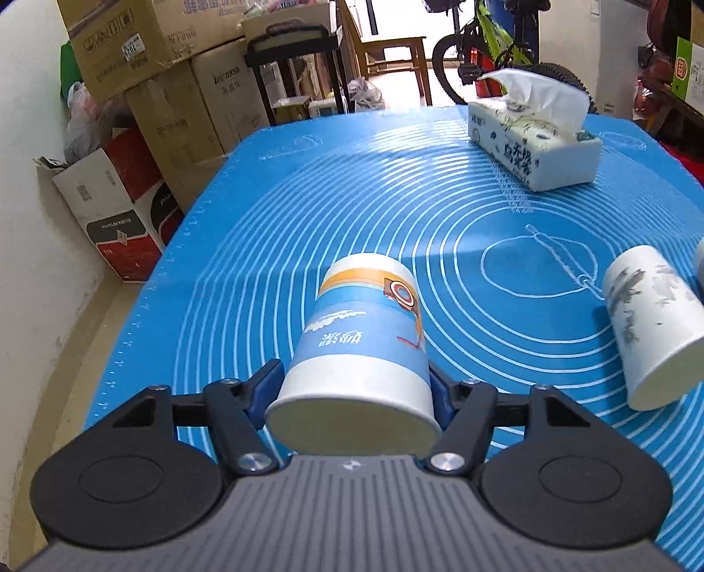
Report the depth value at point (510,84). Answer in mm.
249
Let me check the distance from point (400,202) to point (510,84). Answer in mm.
170
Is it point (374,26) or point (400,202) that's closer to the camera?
point (400,202)
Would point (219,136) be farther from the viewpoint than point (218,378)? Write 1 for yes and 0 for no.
1
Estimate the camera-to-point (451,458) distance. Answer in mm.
60
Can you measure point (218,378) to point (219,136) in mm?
619
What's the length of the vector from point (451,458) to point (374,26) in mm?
3007
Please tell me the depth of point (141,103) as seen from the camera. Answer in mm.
556
